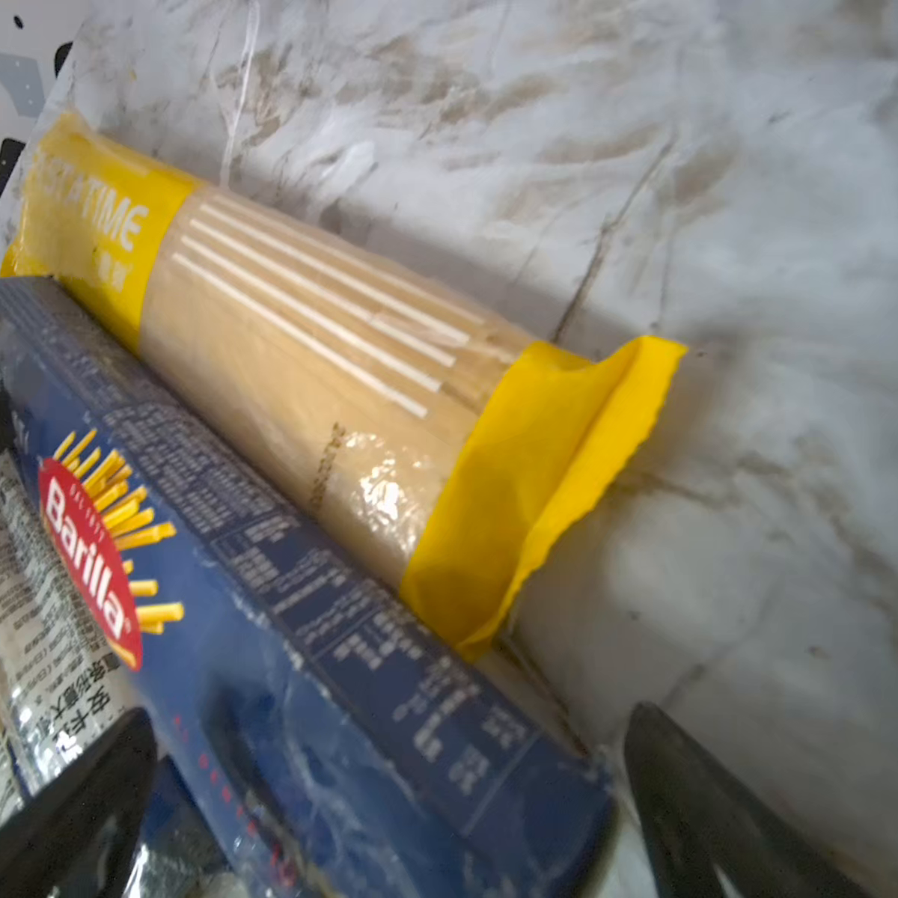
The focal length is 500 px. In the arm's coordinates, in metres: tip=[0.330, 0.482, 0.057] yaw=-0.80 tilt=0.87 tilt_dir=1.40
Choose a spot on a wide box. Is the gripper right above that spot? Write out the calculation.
Wide box: at (369, 774)
Spot straight below the gripper: (384, 732)
Offset right in the picture ~ 0.008 m (measured parallel to the ground, though from here the point appears left of the landing spot)
Offset up in the picture ~ -0.001 m
Picture right, in the arm's axes = (cos(yaw), sin(yaw)) = (cos(-0.80), sin(-0.80)) = (0.697, -0.717)
Picture up, in the arm's axes = (-sin(yaw), cos(yaw)) = (0.717, 0.697)
Move = offset right * picture right + offset up * picture up = 0.008 * (0.697, -0.717) + (-0.001) * (0.717, 0.697) = (0.005, -0.006) m
New position = tip + move = (0.330, 0.482) + (0.005, -0.006) = (0.335, 0.476) m
Distance to move = sqrt(0.005**2 + (-0.006)**2) = 0.008 m
Lined up (within 0.02 m)? 0.008 < 0.02, so yes
